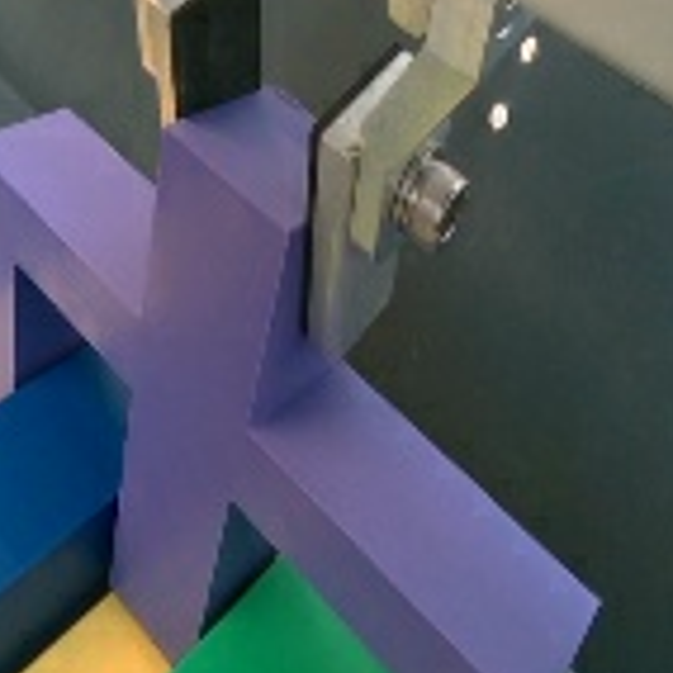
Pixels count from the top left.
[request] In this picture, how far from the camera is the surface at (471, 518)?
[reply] The camera is 0.143 meters from the surface at (471, 518).
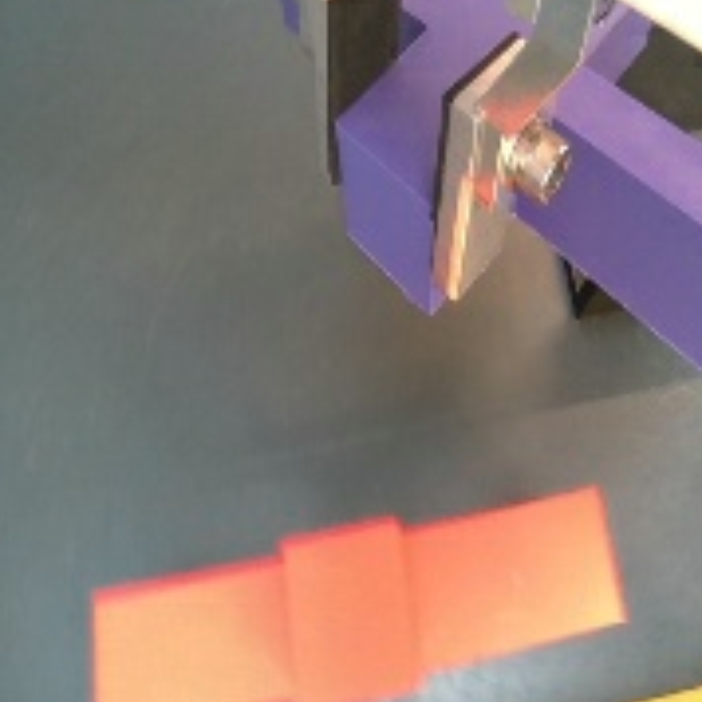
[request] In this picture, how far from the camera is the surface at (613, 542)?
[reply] The camera is 0.250 meters from the surface at (613, 542).
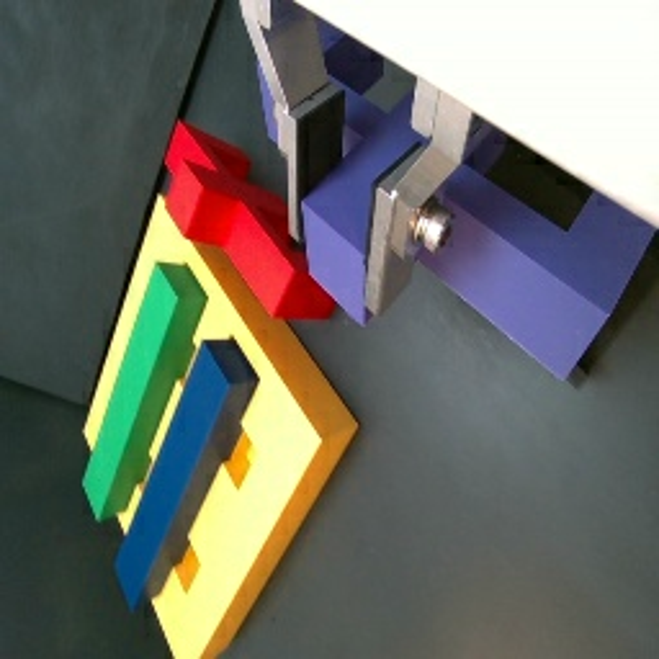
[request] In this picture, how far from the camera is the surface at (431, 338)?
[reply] The camera is 0.277 meters from the surface at (431, 338).
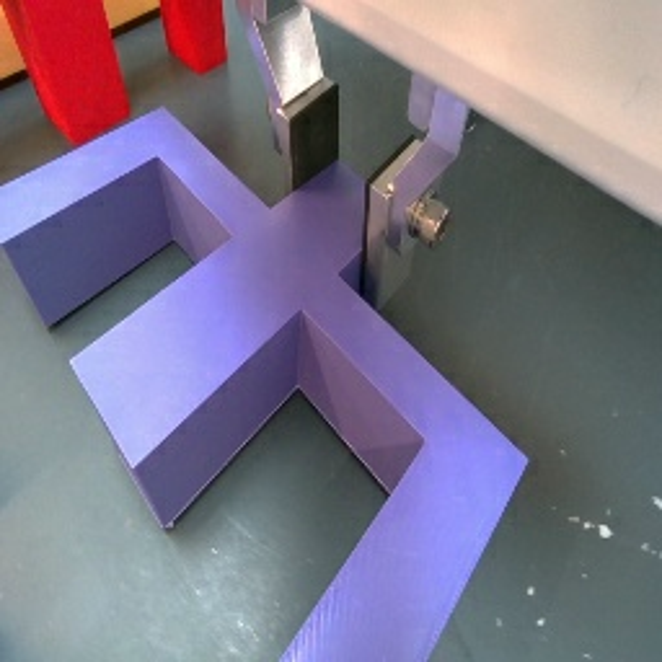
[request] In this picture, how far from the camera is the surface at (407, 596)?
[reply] The camera is 0.083 meters from the surface at (407, 596).
